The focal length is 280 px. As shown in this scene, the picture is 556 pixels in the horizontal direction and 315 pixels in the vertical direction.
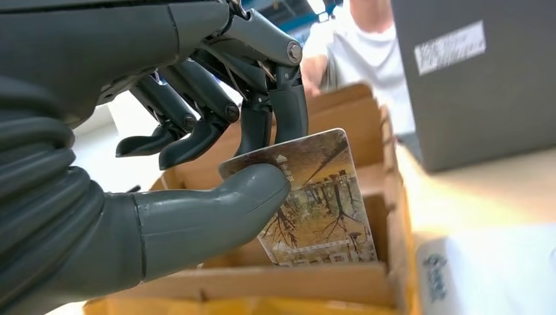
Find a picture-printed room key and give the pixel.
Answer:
(315, 197)

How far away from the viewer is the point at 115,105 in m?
0.450
